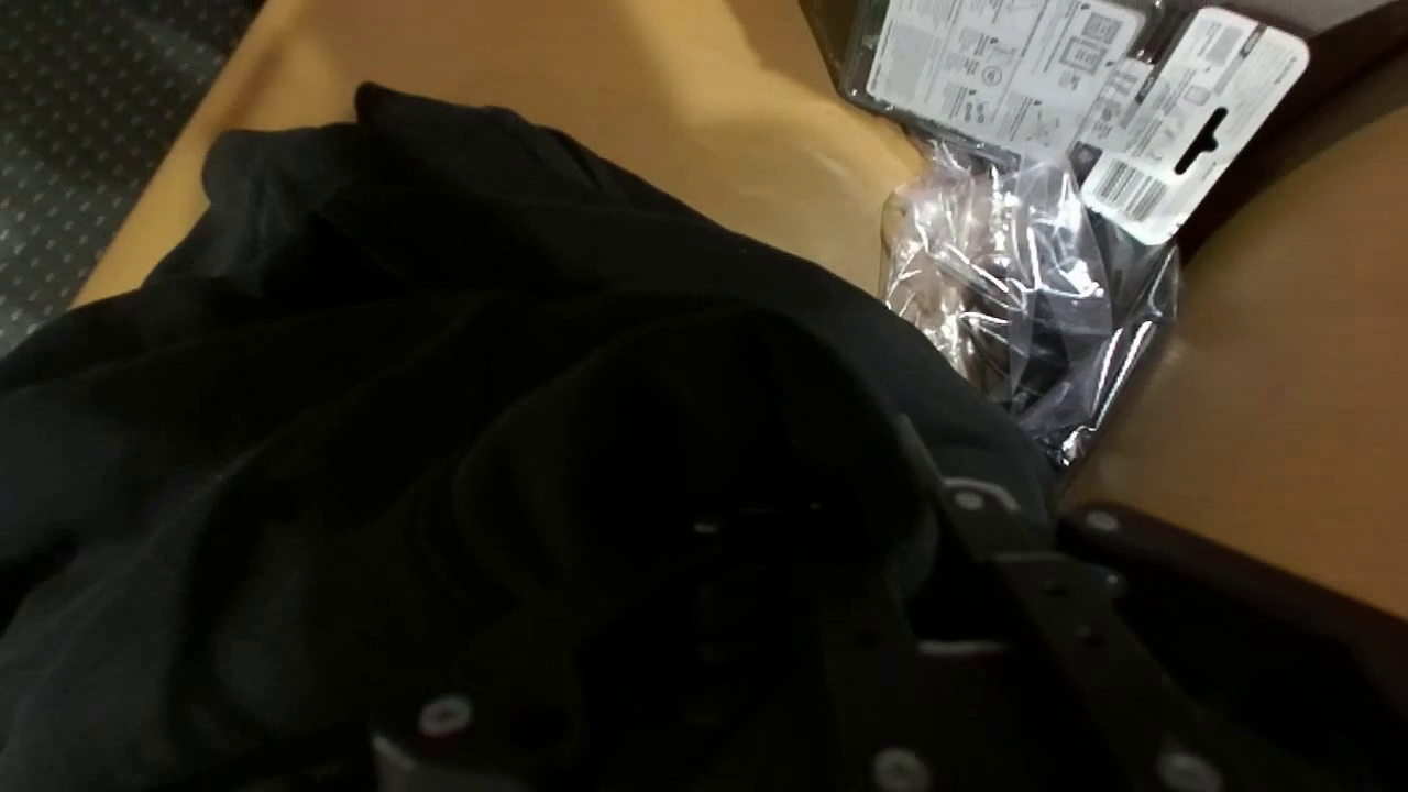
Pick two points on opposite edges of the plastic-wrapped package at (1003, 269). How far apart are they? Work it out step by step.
Actual size ~ 13.9 cm
Endpoints: (900, 189), (1132, 369)
Apparent size = sqrt((1132 - 900)**2 + (369 - 189)**2) = 294 px
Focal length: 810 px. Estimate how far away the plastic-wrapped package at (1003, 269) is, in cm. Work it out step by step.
Distance = focal length * actual size / apparent size = 810 * 13.9 / 294 = 38.3 cm
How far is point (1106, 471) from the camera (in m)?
0.340
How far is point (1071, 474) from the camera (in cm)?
35.9
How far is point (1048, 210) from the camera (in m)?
0.370
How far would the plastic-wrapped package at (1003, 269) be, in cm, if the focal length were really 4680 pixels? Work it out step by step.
Distance = focal length * actual size / apparent size = 4680 * 13.9 / 294 = 221.3 cm
